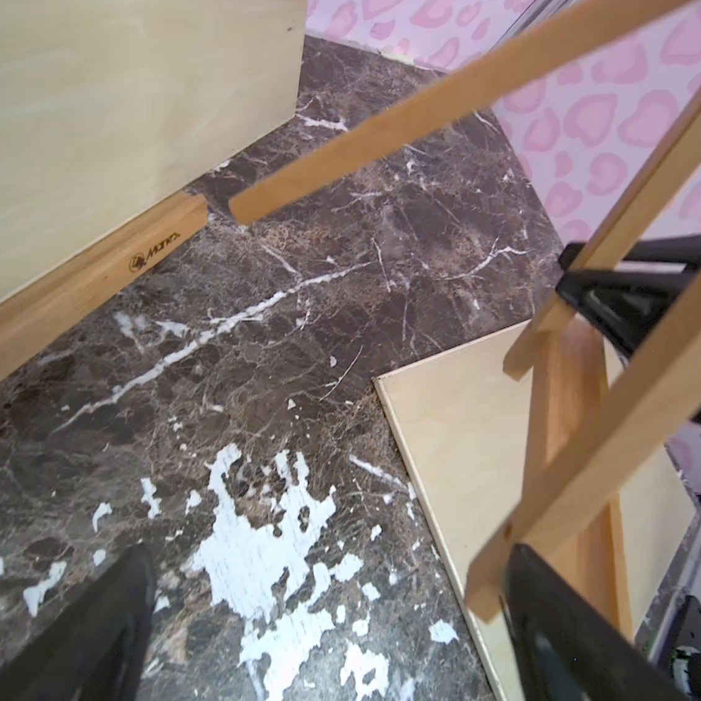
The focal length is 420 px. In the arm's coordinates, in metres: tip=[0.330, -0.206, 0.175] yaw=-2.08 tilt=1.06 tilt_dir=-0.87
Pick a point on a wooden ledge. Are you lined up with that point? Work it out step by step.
Wooden ledge: pixel (4, 345)
Going straight down, the gripper lands at: (161, 564)
Error right in the image ≈ -0.088 m
Error up in the image ≈ 0.075 m
Image right, in the arm's axes = (cos(yaw), sin(yaw)) = (cos(-2.08), sin(-2.08)) = (-0.487, -0.873)
Image up, in the arm's axes = (-sin(yaw), cos(yaw)) = (0.873, -0.487)
Move = error right × image right + error up × image up = -0.088 × (-0.487, -0.873) + 0.075 × (0.873, -0.487) = (0.108, 0.040) m
Goal = tip + move = (0.330, -0.206) + (0.108, 0.040) = (0.438, -0.166) m
Distance to move = √(0.108² + 0.040²) = 0.115 m
Lined up (within 0.02 m)? 0.115 ≥ 0.02, so no
